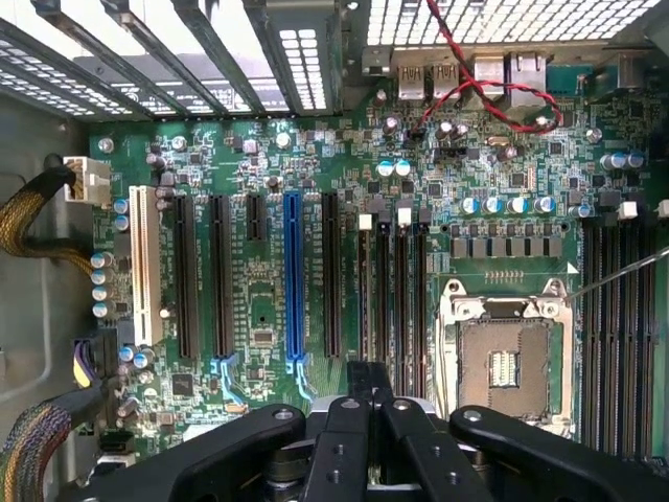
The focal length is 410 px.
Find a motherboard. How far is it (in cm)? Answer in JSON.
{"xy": [261, 209], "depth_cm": 22.3}
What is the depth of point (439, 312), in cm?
22.9
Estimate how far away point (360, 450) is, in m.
0.09
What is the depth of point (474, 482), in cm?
7.4
